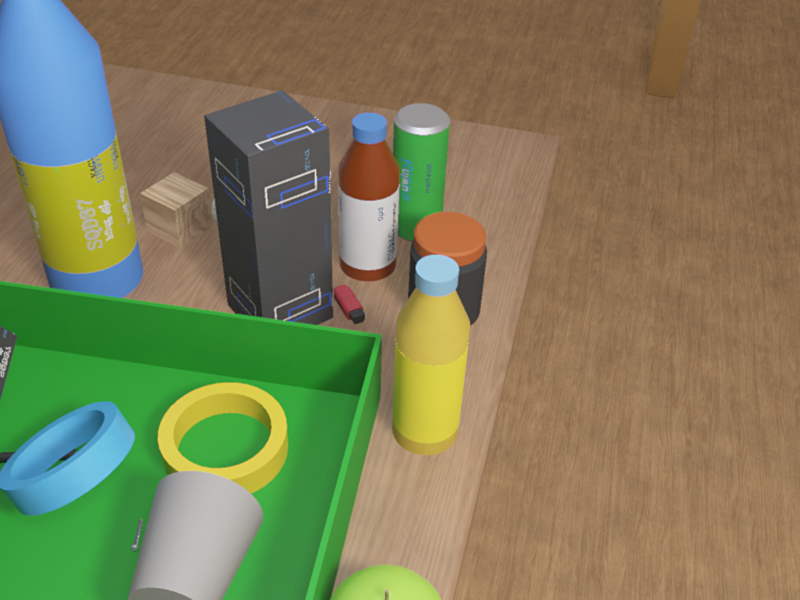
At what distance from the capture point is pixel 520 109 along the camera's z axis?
2352mm

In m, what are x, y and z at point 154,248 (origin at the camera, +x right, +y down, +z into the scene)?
(-0.245, -0.051, 0.932)

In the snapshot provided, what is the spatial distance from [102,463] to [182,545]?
96 millimetres

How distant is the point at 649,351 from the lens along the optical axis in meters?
1.724

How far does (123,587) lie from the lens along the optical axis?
651 mm

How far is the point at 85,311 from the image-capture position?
2.552 ft

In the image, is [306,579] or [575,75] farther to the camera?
[575,75]

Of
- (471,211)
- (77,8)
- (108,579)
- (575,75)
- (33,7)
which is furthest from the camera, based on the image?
(77,8)

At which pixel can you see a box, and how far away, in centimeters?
[273, 208], 74.1 centimeters

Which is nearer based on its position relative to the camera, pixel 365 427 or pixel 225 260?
pixel 365 427

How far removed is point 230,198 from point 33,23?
7.66 inches

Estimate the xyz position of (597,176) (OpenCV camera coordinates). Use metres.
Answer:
(0.453, -0.283, 2.142)

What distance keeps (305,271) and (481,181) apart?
0.307 metres

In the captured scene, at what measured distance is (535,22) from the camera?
2720 millimetres

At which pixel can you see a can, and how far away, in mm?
[420, 163], 884 mm

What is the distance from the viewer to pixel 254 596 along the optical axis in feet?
2.131

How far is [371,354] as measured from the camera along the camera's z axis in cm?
72.7

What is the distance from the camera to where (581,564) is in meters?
1.386

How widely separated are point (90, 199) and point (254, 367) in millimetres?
200
